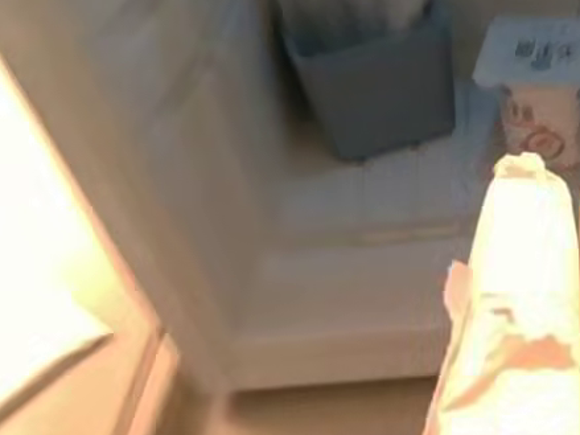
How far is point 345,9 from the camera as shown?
0.46 meters

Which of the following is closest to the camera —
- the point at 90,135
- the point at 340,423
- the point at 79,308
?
the point at 90,135

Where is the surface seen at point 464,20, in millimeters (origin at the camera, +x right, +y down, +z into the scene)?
(105, -119, 515)

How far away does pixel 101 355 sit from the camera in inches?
20.81

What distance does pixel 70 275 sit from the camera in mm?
594

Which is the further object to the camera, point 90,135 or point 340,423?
point 340,423

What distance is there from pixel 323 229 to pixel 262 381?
0.09 m

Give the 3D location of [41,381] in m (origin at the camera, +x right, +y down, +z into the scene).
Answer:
(-0.134, 0.093, 0.522)

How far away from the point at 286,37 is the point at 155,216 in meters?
0.14

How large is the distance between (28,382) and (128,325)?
0.199ft

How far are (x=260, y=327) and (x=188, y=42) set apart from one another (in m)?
0.14

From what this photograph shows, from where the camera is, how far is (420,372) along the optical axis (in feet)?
1.38

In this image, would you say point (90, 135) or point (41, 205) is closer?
point (90, 135)

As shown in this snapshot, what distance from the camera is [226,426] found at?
46.4 cm

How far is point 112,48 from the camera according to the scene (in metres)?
0.35

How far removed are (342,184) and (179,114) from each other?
131 mm

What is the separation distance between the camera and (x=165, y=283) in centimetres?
40.2

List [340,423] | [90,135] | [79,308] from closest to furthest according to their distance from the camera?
[90,135] < [340,423] < [79,308]

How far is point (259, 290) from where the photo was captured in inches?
17.87

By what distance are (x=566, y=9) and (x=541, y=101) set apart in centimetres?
12.1

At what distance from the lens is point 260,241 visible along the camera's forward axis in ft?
1.53

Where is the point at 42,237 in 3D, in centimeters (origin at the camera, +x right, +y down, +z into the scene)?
(-16.0, 1.5, 63.4)
